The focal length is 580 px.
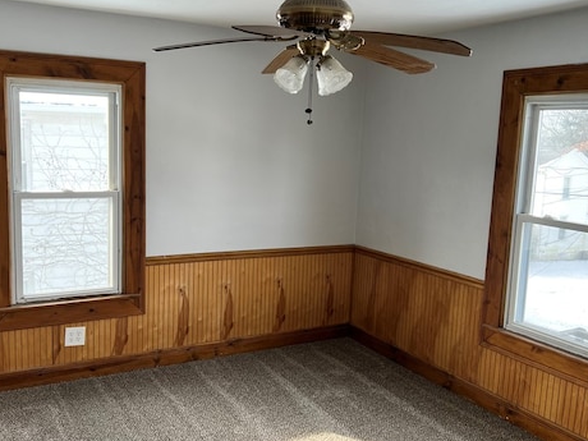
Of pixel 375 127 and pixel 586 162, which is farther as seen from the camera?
pixel 375 127

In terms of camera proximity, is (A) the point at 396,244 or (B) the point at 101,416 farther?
(A) the point at 396,244

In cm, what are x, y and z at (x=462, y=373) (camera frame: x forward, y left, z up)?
(384, -110, -100)

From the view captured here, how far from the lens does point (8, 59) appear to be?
3310mm

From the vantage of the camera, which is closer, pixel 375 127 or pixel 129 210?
pixel 129 210

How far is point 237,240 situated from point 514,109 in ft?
6.79

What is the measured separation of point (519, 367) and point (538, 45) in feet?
6.05

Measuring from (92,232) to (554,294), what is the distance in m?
2.83

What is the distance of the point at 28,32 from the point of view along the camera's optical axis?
337cm

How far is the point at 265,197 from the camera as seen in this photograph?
14.3ft

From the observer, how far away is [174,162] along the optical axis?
396 centimetres

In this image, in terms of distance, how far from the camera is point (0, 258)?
11.2ft

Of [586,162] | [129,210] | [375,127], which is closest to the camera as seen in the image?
[586,162]

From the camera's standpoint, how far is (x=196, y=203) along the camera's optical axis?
4088 mm

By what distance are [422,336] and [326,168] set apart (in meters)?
1.47

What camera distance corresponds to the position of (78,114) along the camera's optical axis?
11.8 ft

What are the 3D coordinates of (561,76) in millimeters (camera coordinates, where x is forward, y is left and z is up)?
(3156, -1423, 768)

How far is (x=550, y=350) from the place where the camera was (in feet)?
10.7

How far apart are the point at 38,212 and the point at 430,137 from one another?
2617mm

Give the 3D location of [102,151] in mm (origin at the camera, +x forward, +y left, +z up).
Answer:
(3706, 1229, 444)

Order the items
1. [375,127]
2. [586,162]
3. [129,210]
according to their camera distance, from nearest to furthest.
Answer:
[586,162], [129,210], [375,127]

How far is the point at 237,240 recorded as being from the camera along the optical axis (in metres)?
4.30

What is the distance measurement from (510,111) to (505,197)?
501mm
